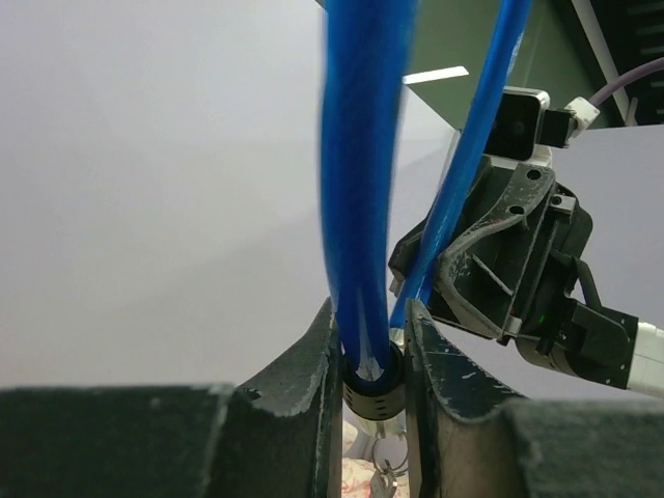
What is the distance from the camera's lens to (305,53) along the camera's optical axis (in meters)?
0.864

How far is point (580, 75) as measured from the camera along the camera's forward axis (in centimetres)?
206.7

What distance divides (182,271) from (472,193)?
0.616 metres

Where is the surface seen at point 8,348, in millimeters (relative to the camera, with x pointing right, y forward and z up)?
(-427, 636, -132)

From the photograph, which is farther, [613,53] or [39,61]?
[613,53]

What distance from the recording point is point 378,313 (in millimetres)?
106

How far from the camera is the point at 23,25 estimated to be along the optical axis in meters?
0.600

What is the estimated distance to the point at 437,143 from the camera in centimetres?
113.3

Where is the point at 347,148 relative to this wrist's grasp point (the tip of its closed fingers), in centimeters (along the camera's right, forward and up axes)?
(-1.2, -6.8, 3.7)

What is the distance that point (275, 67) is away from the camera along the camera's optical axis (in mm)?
830

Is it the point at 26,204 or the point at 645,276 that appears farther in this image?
the point at 645,276

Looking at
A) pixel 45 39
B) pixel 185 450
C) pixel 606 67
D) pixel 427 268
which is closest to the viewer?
pixel 185 450

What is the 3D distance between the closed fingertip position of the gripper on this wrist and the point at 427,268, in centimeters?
6.0

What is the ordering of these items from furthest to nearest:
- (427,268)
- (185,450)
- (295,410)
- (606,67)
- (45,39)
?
(606,67), (45,39), (427,268), (295,410), (185,450)

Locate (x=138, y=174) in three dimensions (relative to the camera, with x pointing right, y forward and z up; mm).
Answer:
(-291, 709, 112)

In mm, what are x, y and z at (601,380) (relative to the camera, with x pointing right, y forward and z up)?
(197, 308, -96)

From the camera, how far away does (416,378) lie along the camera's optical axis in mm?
104

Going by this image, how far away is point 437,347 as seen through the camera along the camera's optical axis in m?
0.102

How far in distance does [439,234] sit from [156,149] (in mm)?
627

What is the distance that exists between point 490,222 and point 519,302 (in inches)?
2.16

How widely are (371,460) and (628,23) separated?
224.2 centimetres

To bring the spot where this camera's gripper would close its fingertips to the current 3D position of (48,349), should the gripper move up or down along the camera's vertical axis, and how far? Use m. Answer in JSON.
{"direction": "down", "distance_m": 0.121}

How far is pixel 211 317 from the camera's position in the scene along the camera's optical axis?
0.818 metres

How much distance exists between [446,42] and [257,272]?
127.0 centimetres

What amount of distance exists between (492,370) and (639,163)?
54.5 centimetres

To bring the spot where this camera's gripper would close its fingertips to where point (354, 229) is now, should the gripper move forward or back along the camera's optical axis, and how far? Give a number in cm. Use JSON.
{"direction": "back", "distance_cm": 5.9}

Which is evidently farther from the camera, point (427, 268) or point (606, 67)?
point (606, 67)
